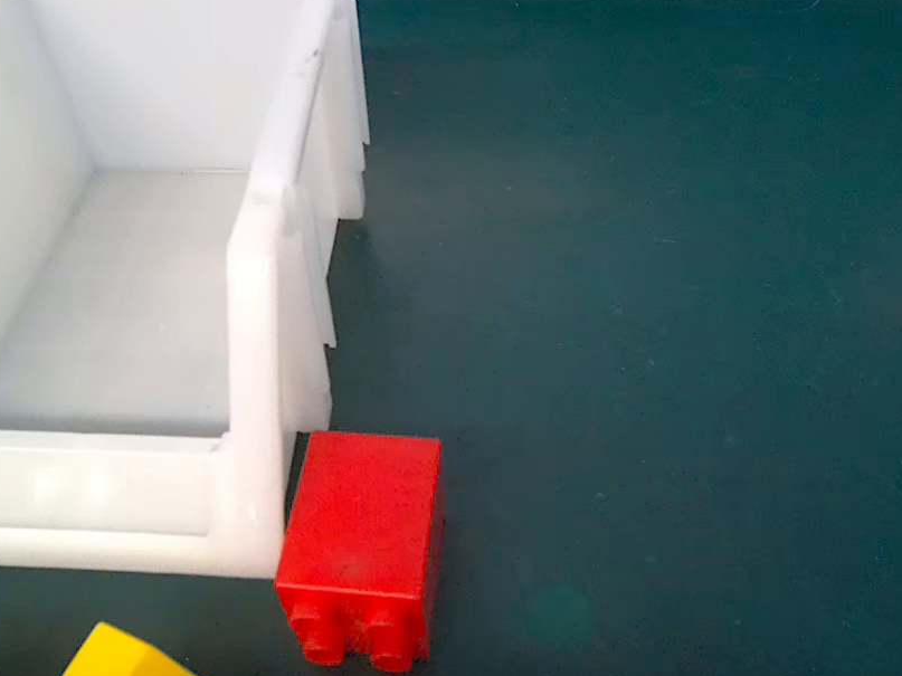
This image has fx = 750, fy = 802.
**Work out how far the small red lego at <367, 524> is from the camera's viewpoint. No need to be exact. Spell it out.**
Seventeen centimetres.

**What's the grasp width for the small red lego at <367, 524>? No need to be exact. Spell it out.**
Three centimetres.

